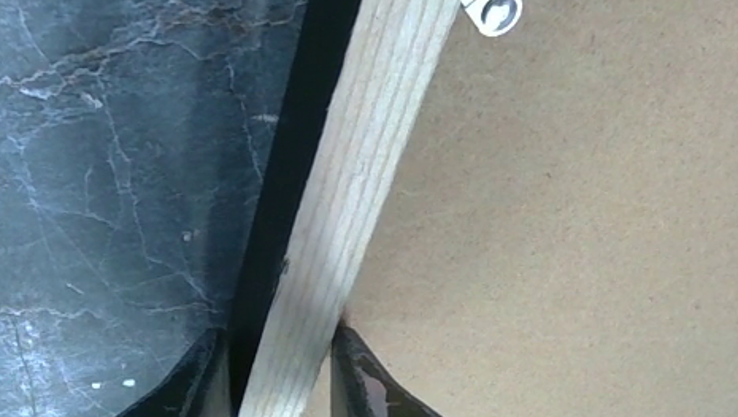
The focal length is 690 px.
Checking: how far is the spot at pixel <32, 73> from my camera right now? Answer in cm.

10.3 centimetres

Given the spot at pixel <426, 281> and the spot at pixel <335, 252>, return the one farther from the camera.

the spot at pixel <426, 281>

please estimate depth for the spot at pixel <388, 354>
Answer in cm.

16.4 centimetres

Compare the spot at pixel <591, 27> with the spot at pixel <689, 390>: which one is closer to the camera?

the spot at pixel <591, 27>

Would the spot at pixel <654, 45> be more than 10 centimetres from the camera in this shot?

yes

